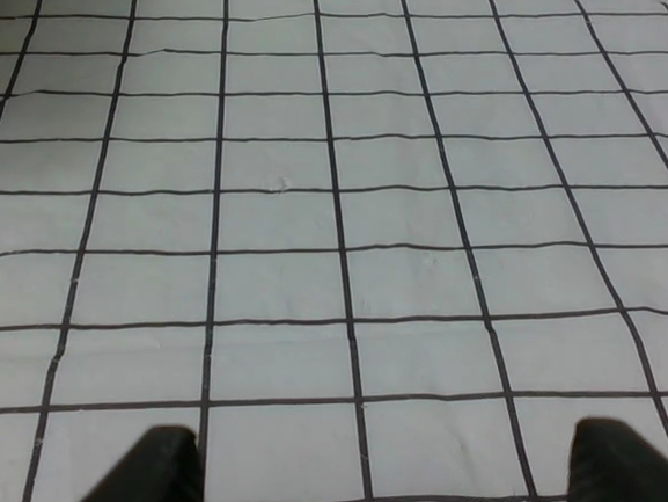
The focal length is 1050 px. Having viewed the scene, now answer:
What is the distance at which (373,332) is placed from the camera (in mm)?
357

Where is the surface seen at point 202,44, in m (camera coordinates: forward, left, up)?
(0.520, 0.065, 0.102)

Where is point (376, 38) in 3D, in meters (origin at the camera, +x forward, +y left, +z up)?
(0.532, -0.022, 0.108)

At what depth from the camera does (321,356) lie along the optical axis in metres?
0.346

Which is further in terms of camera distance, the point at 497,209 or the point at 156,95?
the point at 156,95

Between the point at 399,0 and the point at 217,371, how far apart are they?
29.8 centimetres

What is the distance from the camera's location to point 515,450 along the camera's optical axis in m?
0.317

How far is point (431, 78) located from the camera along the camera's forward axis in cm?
50.0

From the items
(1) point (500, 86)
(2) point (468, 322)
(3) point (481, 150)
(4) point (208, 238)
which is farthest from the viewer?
(1) point (500, 86)

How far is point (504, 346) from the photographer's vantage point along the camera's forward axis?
0.353 metres

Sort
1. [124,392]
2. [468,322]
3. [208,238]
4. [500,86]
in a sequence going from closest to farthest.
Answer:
[124,392] → [468,322] → [208,238] → [500,86]

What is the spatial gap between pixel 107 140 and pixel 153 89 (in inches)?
1.87

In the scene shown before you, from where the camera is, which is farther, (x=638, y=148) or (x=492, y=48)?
(x=492, y=48)

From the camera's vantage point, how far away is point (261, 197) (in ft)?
1.366

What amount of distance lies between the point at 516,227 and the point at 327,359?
0.106 meters

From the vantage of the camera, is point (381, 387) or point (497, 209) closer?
point (381, 387)

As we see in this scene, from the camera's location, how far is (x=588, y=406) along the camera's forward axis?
33.3 centimetres

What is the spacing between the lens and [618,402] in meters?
0.334

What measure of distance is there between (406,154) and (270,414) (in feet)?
0.522

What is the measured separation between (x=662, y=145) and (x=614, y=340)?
0.138m

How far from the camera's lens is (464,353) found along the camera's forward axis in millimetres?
350

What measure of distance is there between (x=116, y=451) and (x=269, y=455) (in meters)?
0.045

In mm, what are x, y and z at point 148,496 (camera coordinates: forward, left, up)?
(98, 17, -23)
